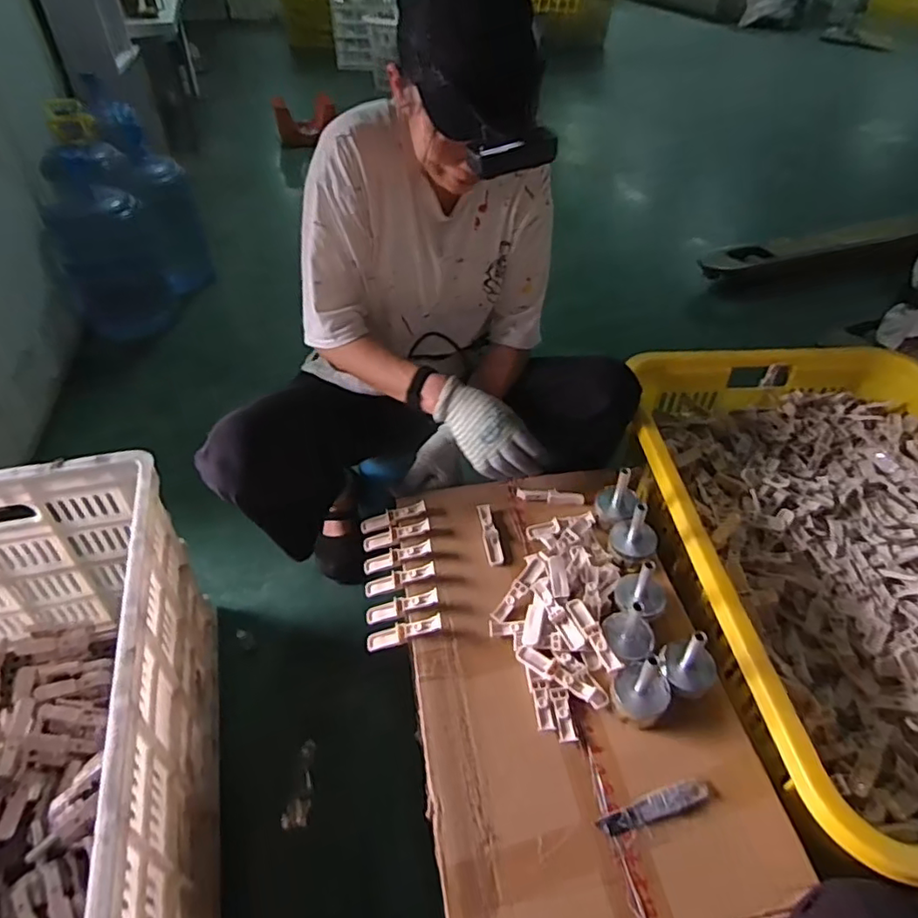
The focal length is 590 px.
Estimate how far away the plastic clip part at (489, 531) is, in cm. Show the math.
Edge pixels: (483, 504), (498, 566)
Actual size ≈ 9.3 cm
Size in the image = sqrt((498 - 483)^2 + (566 - 504)^2) = 64 px
Distance from the camera = focal length * actual size / size in the image = 590 * 9.3 / 64 = 85.7 cm
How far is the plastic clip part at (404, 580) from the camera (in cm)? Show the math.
Edge pixels: (364, 593), (435, 566)
Actual size ≈ 10.4 cm
Size in the image = sqrt((435 - 364)^2 + (593 - 566)^2) = 76 px
Distance from the camera = focal length * actual size / size in the image = 590 * 10.4 / 76 = 80.7 cm
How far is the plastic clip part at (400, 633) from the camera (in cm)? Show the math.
Edge pixels: (366, 646), (441, 619)
Actual size ≈ 10.3 cm
Size in the image = sqrt((441 - 366)^2 + (646 - 619)^2) = 80 px
Distance from the camera = focal length * actual size / size in the image = 590 * 10.3 / 80 = 76.0 cm
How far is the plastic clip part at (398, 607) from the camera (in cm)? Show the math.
Edge pixels: (366, 620), (438, 593)
Actual size ≈ 10.2 cm
Size in the image = sqrt((438 - 366)^2 + (620 - 593)^2) = 77 px
Distance from the camera = focal length * actual size / size in the image = 590 * 10.2 / 77 = 78.2 cm
